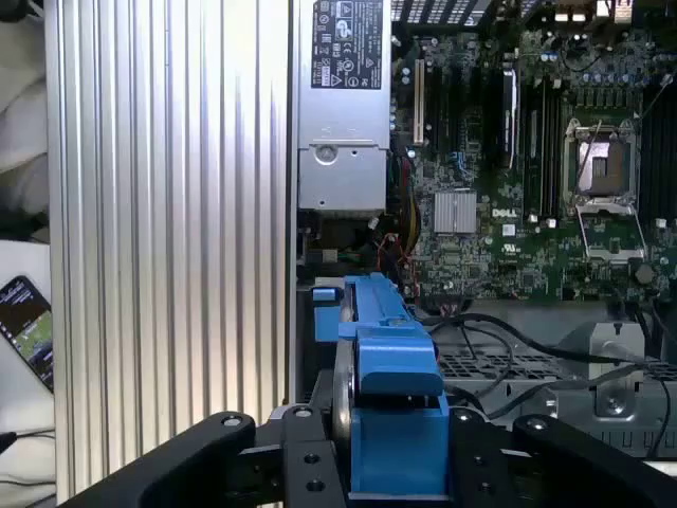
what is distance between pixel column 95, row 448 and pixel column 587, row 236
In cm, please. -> about 59.6 centimeters
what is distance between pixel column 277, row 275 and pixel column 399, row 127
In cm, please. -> about 20.6 centimeters
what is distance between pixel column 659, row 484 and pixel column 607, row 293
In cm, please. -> about 42.9 centimeters
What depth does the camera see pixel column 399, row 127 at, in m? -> about 0.439 meters
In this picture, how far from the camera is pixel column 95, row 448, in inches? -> about 18.6 inches
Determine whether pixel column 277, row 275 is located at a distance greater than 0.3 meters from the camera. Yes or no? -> yes
